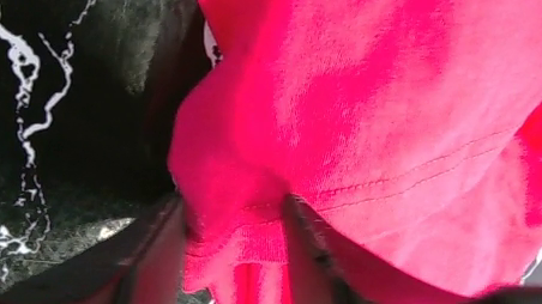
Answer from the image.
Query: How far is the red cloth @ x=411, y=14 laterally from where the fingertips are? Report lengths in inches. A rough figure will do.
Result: right: 2 in
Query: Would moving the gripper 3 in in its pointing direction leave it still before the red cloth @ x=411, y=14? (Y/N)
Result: N
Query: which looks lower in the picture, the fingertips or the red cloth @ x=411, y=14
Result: the fingertips
